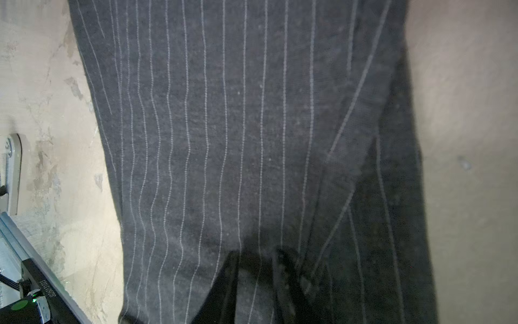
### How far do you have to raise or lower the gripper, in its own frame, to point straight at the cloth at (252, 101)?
Up: 2.8 inches.

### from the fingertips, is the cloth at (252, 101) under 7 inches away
Yes.

